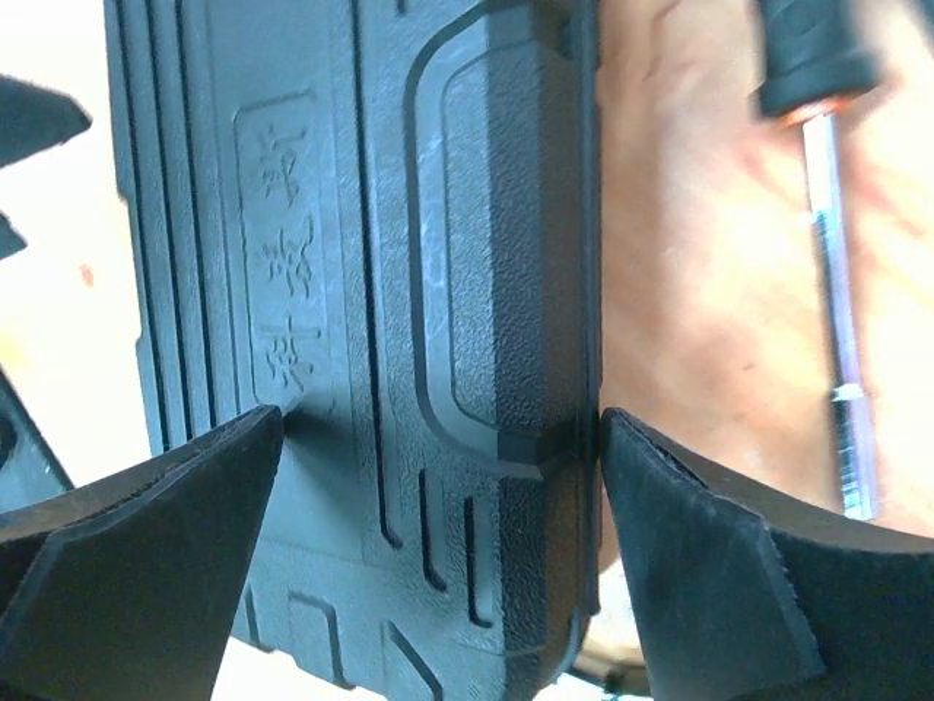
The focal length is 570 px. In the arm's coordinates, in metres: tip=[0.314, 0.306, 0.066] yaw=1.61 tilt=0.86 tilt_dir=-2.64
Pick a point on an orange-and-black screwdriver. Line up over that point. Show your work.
Orange-and-black screwdriver: pixel (819, 69)
Where the gripper would land: (438, 420)
Offset right in the image ≈ 0.082 m
Offset up in the image ≈ 0.084 m
Image right, in the arm's axes = (cos(yaw), sin(yaw)) = (cos(1.61), sin(1.61)) = (-0.039, 0.999)
Image up, in the arm's axes = (-sin(yaw), cos(yaw)) = (-0.999, -0.039)
Move = offset right * image right + offset up * image up = 0.082 * (-0.039, 0.999) + 0.084 * (-0.999, -0.039) = (-0.087, 0.079) m
Goal = tip + move = (0.314, 0.306) + (-0.087, 0.079) = (0.227, 0.385) m
Distance to move = sqrt((-0.087)^2 + 0.079^2) = 0.118 m
Lined up already (within 0.02 m)? 0.118 >= 0.02, so no
